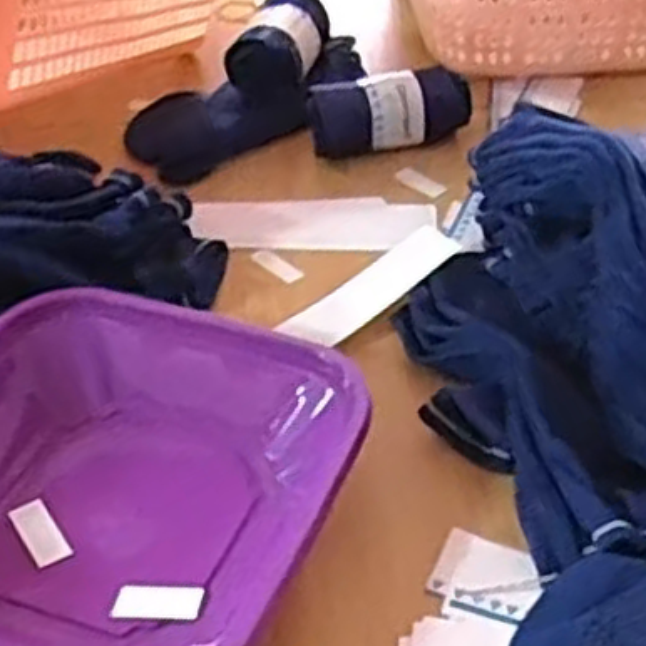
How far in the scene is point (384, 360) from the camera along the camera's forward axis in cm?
53.7

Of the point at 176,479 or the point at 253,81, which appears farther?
the point at 253,81

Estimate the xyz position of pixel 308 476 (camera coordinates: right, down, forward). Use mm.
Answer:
(-6, 66, 475)

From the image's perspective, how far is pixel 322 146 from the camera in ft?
2.161

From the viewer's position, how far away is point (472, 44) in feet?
2.327

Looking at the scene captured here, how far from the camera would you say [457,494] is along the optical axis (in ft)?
1.586

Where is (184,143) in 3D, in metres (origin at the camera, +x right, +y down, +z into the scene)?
(-0.082, -0.108, 0.671)

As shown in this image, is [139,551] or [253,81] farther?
[253,81]

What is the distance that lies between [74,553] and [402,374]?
0.558 feet

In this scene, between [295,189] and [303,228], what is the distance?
0.046 meters

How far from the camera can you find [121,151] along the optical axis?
683mm

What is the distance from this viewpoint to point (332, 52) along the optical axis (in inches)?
28.72

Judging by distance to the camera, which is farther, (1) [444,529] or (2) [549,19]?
(2) [549,19]

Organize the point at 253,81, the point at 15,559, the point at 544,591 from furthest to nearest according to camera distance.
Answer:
the point at 253,81
the point at 15,559
the point at 544,591

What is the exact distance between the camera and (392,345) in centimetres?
54.0

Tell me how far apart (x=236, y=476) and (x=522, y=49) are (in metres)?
0.373

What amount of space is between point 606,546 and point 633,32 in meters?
0.400

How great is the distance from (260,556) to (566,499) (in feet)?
0.419

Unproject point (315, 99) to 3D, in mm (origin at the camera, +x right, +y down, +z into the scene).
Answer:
(-4, -131, 644)

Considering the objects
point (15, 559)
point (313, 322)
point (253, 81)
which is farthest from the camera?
point (253, 81)

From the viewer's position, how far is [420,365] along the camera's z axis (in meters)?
0.530

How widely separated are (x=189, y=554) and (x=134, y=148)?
0.298m

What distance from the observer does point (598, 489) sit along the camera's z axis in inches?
17.10
